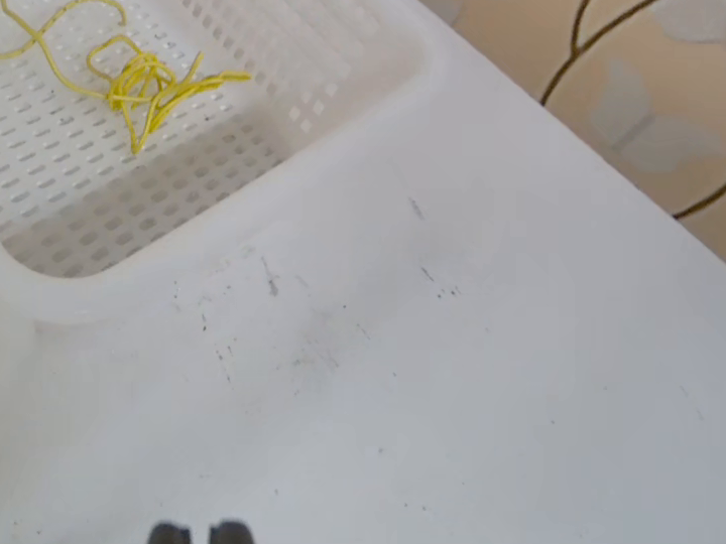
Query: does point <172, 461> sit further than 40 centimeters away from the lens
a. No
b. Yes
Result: a
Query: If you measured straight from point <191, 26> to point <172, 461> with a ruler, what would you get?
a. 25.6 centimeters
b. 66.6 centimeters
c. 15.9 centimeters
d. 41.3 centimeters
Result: a
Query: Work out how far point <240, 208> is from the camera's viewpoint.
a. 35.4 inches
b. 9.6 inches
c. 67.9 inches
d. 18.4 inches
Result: b
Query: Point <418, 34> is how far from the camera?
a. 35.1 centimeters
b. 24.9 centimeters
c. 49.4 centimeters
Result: a
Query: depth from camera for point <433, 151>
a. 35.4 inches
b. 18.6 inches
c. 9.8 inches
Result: b
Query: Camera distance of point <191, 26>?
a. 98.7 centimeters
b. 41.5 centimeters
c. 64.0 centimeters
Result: b
